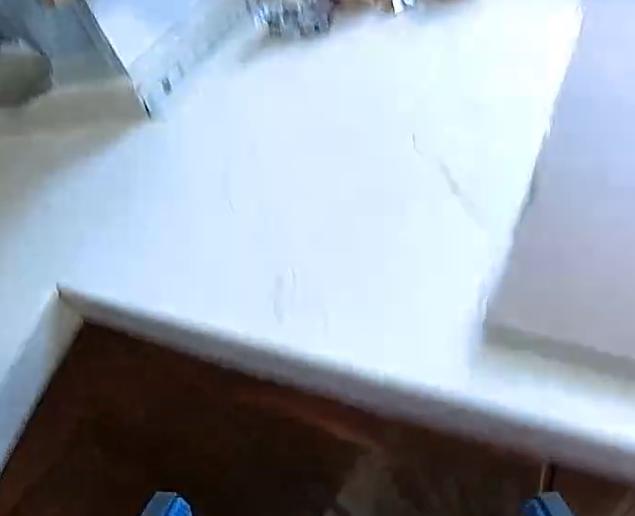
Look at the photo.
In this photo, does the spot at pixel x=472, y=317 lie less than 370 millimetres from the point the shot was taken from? Yes.
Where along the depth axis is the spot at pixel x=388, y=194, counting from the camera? 335 millimetres.
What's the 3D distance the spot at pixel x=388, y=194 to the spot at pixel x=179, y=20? 318 millimetres.
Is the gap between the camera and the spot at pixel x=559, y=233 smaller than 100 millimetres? No.
